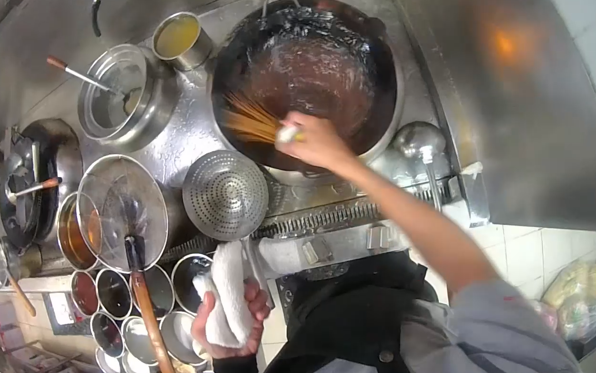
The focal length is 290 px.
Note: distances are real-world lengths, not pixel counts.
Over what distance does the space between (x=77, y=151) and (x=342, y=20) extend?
3.514 feet

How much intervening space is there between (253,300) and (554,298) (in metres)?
1.869

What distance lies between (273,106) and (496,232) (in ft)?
4.795

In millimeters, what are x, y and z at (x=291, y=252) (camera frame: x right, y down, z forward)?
(-17, 171, 745)

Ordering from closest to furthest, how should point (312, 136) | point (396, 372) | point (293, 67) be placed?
1. point (396, 372)
2. point (312, 136)
3. point (293, 67)

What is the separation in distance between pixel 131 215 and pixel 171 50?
0.578 m

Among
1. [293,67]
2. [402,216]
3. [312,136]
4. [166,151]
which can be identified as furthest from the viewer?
[166,151]

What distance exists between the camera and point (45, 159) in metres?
0.796

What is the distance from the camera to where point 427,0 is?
27.62 inches

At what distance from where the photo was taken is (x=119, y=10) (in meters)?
0.824

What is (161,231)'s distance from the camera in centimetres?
63.0

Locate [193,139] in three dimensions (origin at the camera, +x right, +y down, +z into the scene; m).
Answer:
(-0.328, -0.148, 0.871)

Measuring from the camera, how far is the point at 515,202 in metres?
0.645

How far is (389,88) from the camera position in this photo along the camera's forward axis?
24.73 inches

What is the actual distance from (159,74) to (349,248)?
76.4cm

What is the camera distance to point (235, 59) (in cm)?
71.6

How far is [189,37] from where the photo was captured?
0.848 meters

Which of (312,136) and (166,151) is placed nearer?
(312,136)

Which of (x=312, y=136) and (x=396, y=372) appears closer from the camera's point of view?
(x=396, y=372)

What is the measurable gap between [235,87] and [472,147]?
25.73 inches

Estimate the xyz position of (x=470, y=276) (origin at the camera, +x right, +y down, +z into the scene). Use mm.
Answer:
(238, 123, 340)

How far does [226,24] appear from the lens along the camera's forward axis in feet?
3.005
